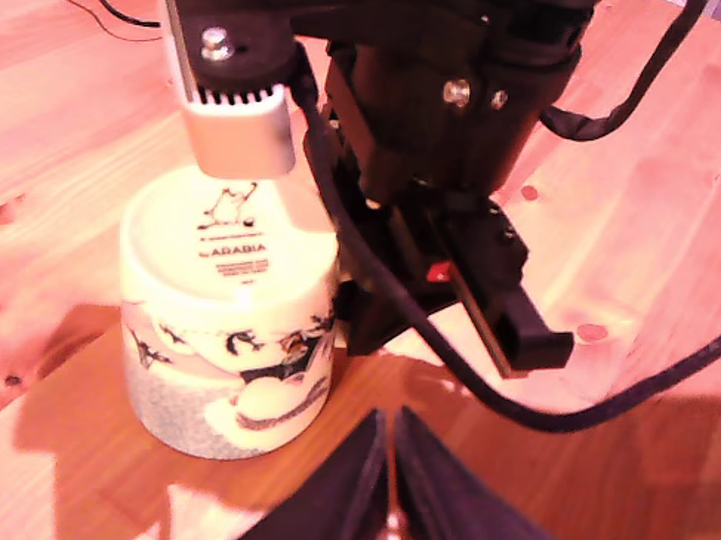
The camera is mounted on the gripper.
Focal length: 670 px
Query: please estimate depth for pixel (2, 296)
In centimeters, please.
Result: 29.1
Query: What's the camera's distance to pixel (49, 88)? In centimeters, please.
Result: 39.6
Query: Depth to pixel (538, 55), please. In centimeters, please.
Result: 17.9
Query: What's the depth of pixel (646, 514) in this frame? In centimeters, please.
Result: 26.1
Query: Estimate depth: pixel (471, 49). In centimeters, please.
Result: 17.4
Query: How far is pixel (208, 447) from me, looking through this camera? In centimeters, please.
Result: 24.5
